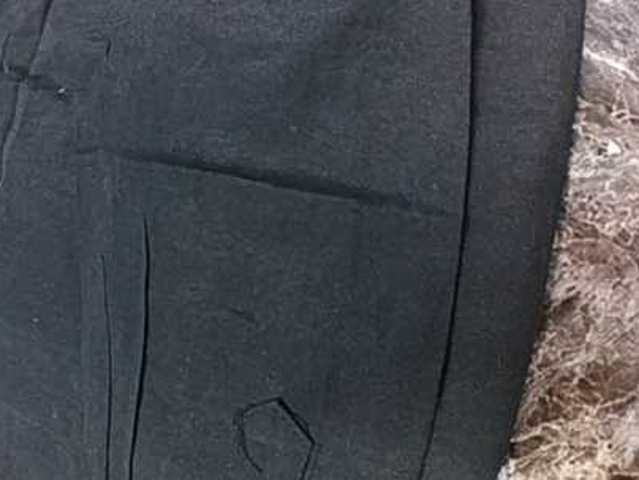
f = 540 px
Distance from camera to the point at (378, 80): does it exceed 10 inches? No.
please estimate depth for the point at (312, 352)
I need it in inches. 7 inches.
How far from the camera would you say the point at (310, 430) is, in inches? 7 inches.
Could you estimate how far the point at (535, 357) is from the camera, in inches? 6 inches.
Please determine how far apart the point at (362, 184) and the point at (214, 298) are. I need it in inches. 3 inches.
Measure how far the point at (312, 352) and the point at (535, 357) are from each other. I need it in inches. 3 inches.
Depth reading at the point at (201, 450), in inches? 7 inches.
